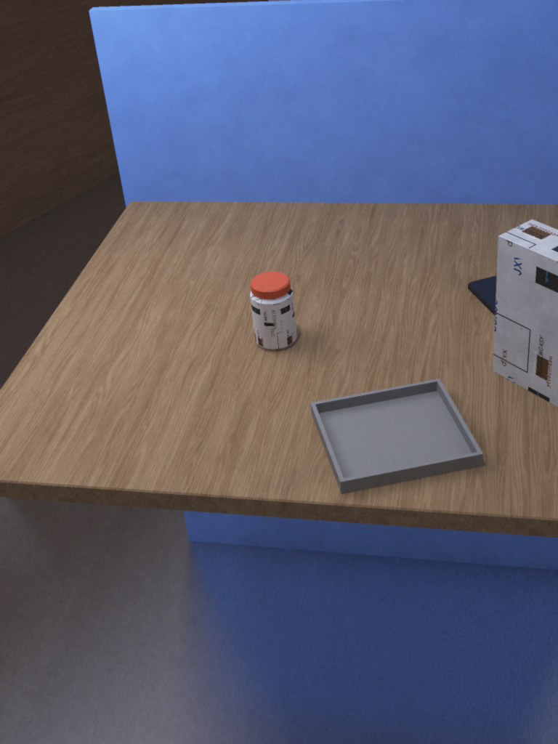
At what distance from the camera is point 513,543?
7.378 ft

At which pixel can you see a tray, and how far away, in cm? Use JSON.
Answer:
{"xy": [394, 435], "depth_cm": 128.5}

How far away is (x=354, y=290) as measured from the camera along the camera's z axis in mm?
1590

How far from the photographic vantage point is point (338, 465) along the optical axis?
4.091 feet

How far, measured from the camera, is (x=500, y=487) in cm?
119.4

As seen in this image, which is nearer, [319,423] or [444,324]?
[319,423]

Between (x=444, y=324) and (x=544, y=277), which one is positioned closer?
(x=544, y=277)

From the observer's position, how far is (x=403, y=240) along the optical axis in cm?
171.0

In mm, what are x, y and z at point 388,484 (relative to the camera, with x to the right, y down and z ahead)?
(131, 134, 1215)

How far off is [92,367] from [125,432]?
0.173 m

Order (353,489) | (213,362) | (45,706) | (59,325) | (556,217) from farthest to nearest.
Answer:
(45,706) > (556,217) > (59,325) > (213,362) > (353,489)

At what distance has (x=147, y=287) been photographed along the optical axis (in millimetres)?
1654

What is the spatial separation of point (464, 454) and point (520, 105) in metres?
0.717

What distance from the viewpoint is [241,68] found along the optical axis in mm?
1736

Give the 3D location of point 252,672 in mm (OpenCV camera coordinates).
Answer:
(-55, 624, 2112)

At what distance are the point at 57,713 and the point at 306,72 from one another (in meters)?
1.347

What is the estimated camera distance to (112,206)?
158.23 inches

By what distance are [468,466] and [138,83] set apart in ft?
3.165
